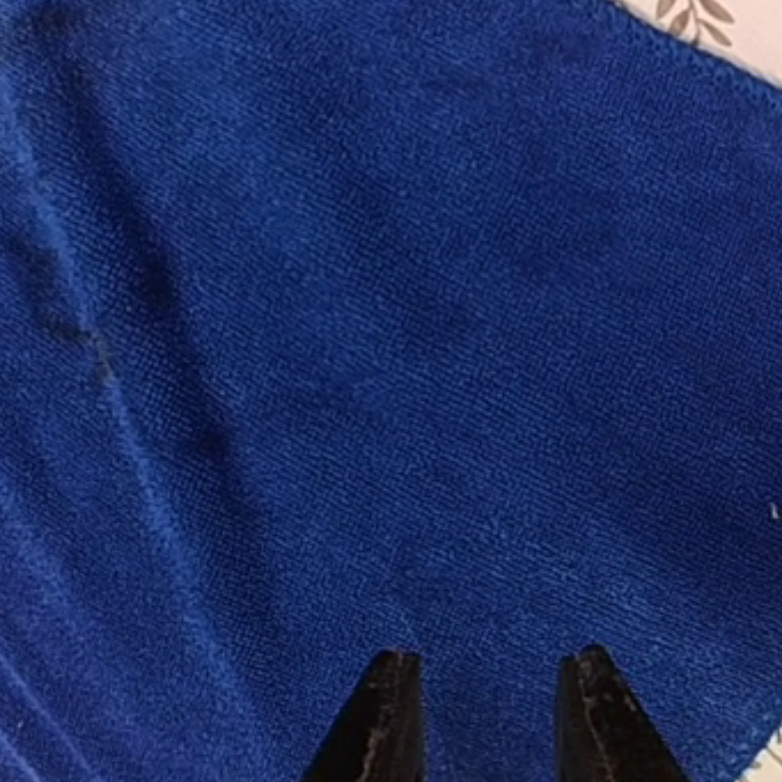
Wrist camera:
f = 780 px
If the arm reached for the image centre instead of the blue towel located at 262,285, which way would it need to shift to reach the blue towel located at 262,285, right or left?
left
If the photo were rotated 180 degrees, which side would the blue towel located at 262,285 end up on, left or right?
right
